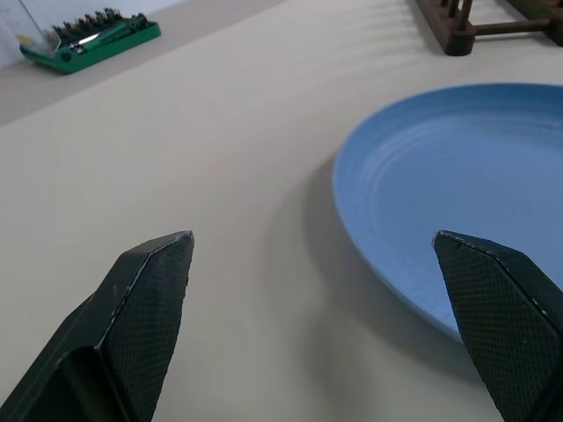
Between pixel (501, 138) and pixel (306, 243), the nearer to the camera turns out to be pixel (306, 243).
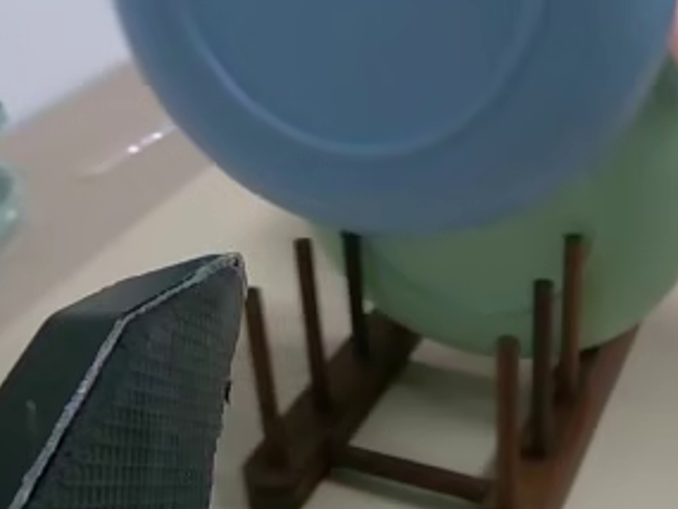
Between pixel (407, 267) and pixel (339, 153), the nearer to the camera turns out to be pixel (339, 153).
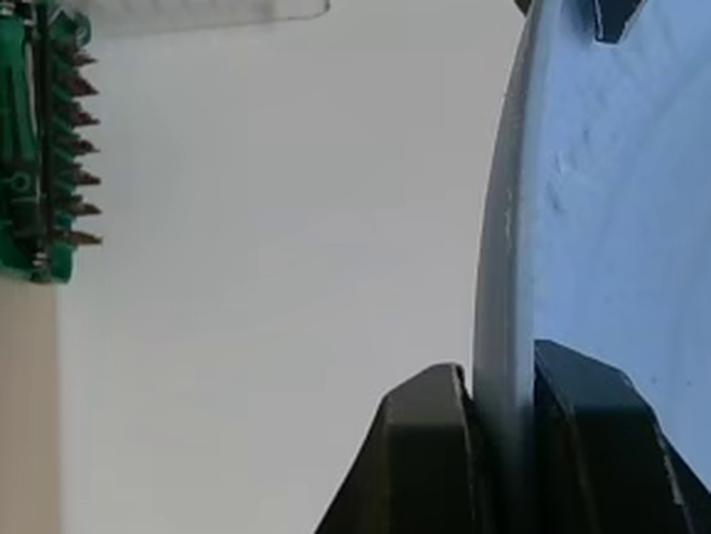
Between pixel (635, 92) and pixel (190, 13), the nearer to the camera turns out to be pixel (635, 92).
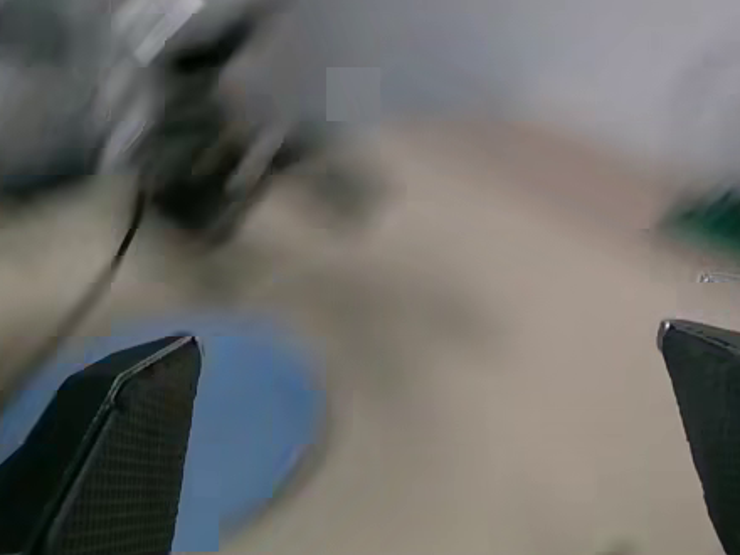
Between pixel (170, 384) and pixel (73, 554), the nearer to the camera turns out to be pixel (73, 554).
